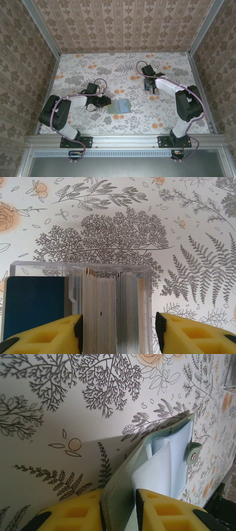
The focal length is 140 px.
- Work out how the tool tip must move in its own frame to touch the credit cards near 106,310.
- left 0.3 inches, up 0.3 inches, forward 0.1 inches
